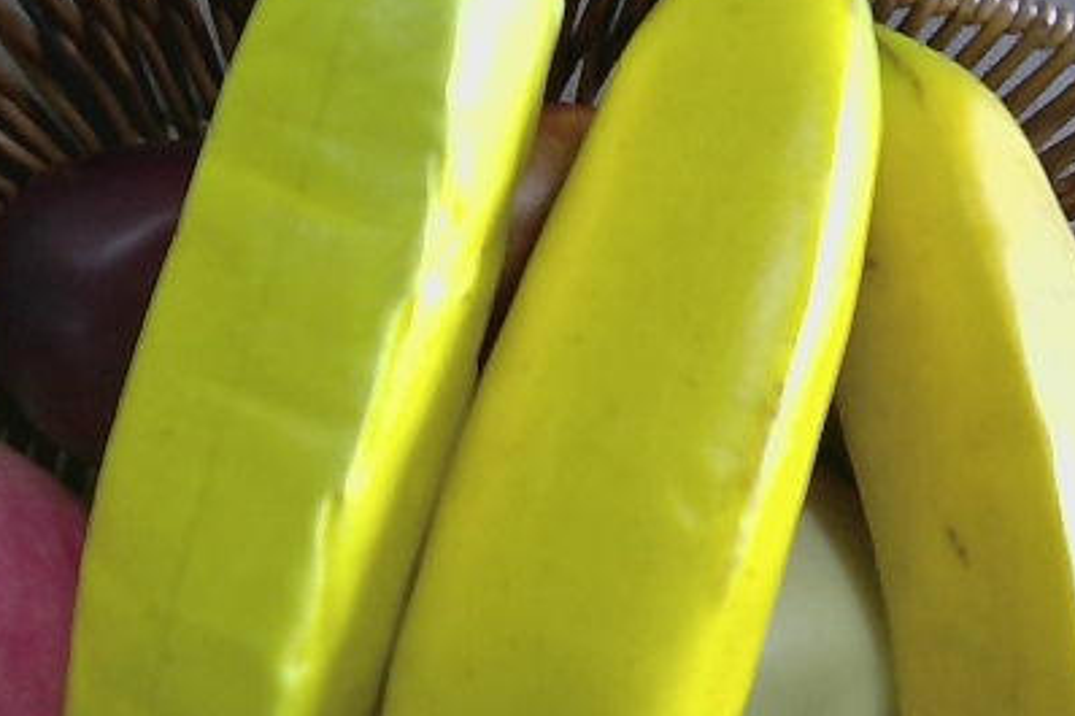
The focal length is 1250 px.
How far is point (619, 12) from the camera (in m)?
0.20
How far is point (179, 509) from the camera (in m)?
0.14
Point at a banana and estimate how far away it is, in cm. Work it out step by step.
Position in the image: (571, 676)
Edges: (476, 400), (800, 494)
Size in pixels = sqrt((800 - 476)^2 + (494 - 400)^2) = 337 px
True size ≈ 3.8 cm
Depth = focal length * true size / size in pixels = 1250 * 3.8 / 337 = 14.1 cm
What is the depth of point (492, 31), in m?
0.14
